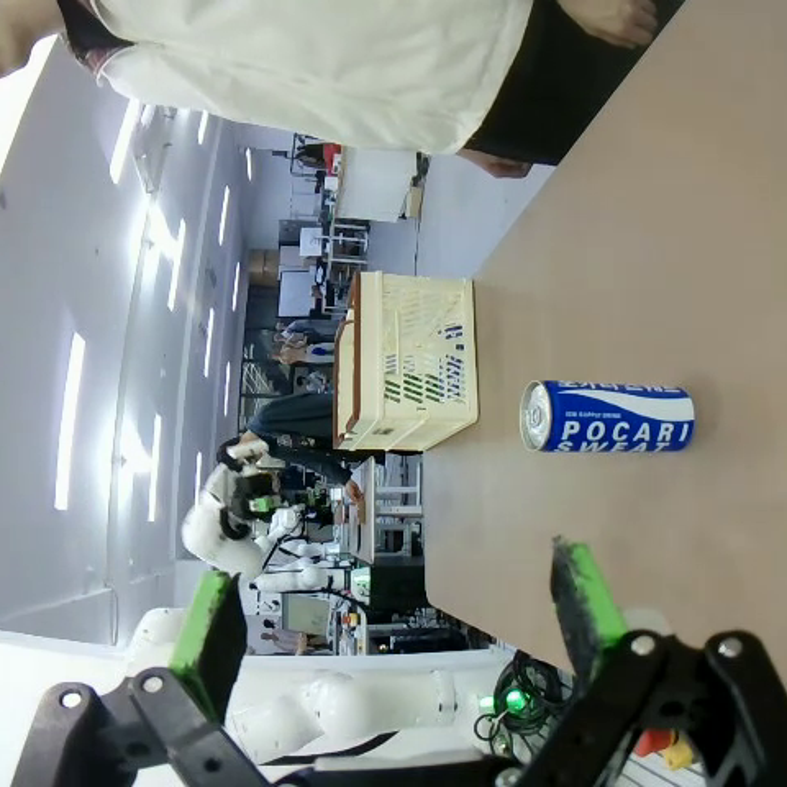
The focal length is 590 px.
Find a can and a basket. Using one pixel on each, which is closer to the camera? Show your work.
Can: at (564, 417), depth ≈ 40.7 cm
Basket: at (405, 345), depth ≈ 95.2 cm
Compare the depths: 40.7 < 95.2
Closer: can
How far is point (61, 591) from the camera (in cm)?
269.6
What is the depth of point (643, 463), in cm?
50.6
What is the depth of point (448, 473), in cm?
113.8
